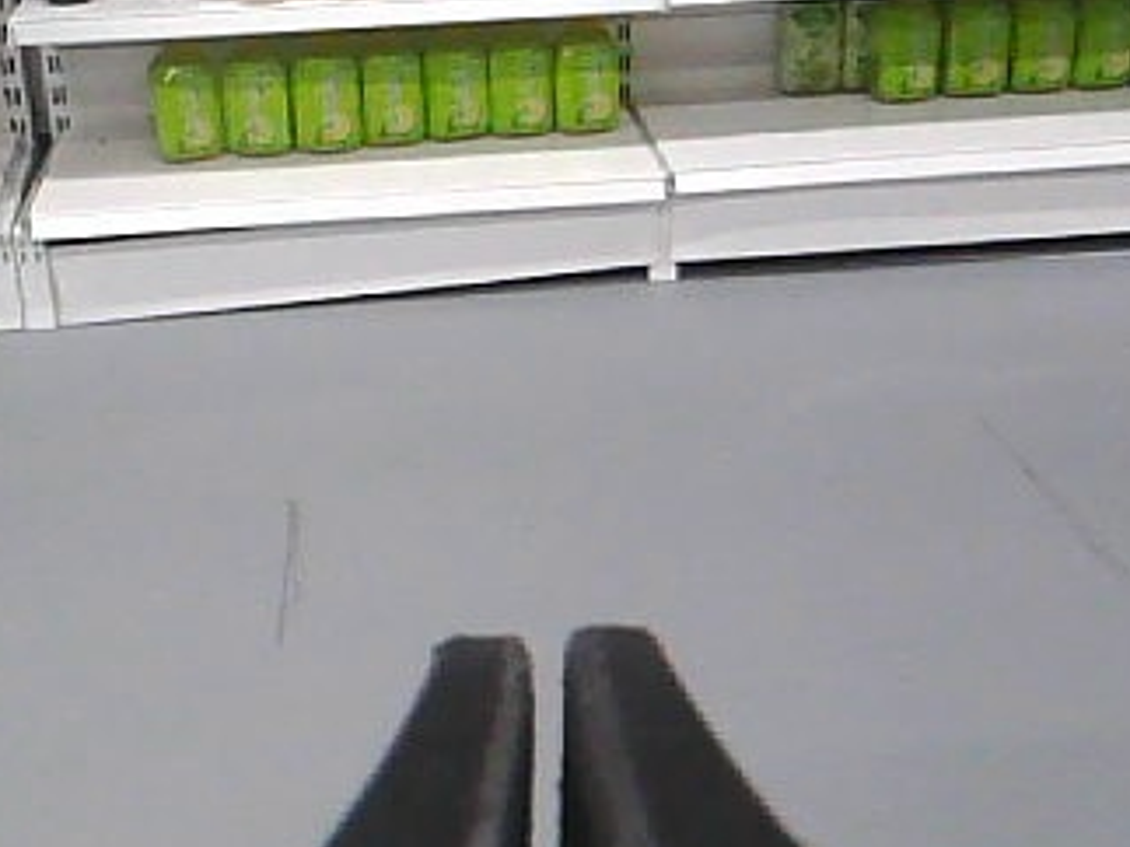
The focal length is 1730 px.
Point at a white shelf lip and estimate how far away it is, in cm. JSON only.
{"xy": [103, 190], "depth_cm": 245.9}
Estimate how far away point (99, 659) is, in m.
1.732
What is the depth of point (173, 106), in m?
2.487
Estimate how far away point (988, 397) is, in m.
2.108
